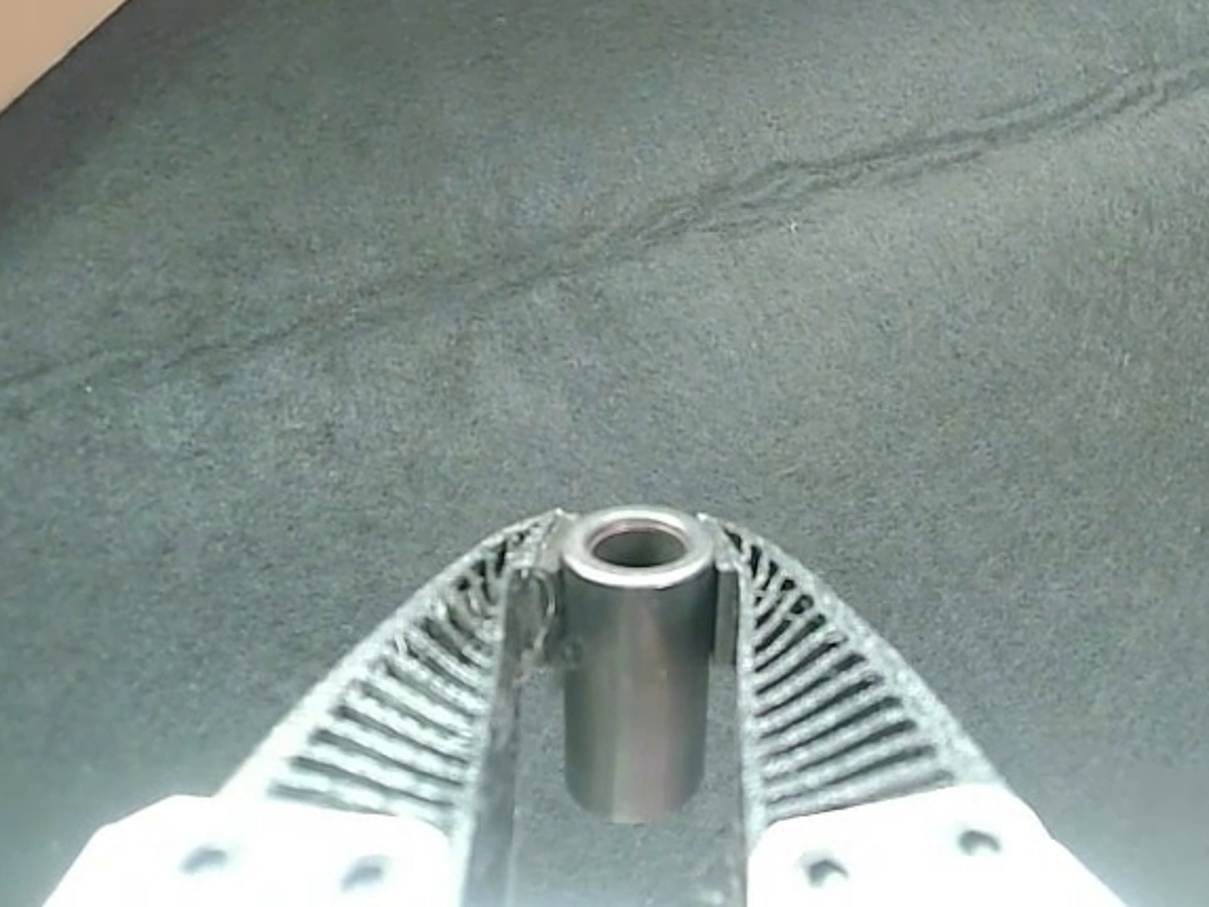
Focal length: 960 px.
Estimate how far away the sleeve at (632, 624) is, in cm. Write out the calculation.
Real size: about 4.3 cm
Edge pixels: (614, 819), (644, 506)
Size in the image = sqrt((644 - 614)^2 + (819 - 506)^2) = 314 px
Depth = focal length * real size / size in the image = 960 * 4.3 / 314 = 13.1 cm
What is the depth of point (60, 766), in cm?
19.1
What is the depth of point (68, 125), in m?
0.259
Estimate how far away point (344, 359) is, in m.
0.238
